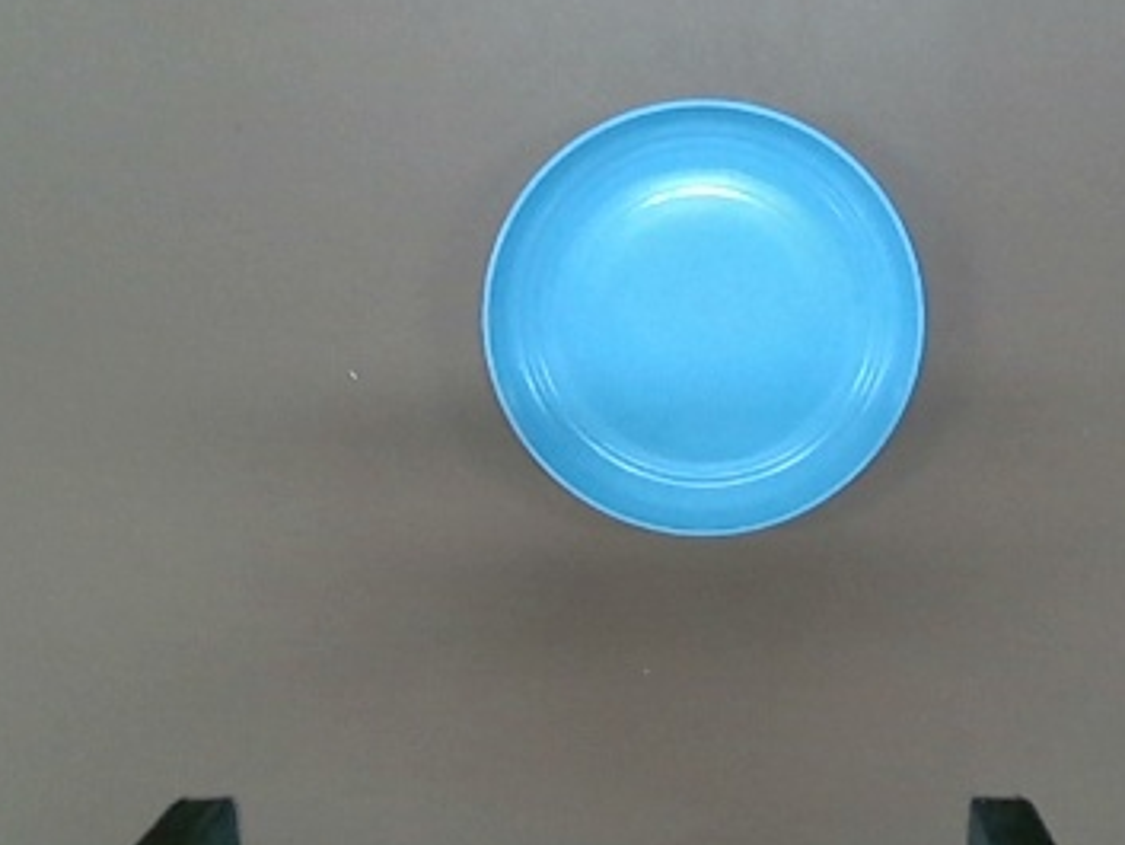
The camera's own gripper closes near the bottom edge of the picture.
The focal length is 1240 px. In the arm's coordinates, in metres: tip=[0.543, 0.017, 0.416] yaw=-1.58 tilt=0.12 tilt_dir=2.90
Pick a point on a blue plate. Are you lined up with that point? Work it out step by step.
Blue plate: at (709, 320)
Going straight down, the gripper lands at: (687, 311)
Offset right in the image ≈ 0.010 m
Offset up in the image ≈ -0.005 m
Image right, in the arm's axes = (cos(yaw), sin(yaw)) = (cos(-1.58), sin(-1.58)) = (-0.009, -1.000)
Image up, in the arm's axes = (-sin(yaw), cos(yaw)) = (1.000, -0.009)
Move = offset right × image right + offset up × image up = 0.010 × (-0.009, -1.000) + (-0.005) × (1.000, -0.009) = (-0.005, -0.010) m
Goal = tip + move = (0.543, 0.017) + (-0.005, -0.010) = (0.538, 0.007) m
Distance to move = √((-0.005)² + (-0.010)²) = 0.011 m
Lined up (within 0.02 m)? 0.011 < 0.02, so yes
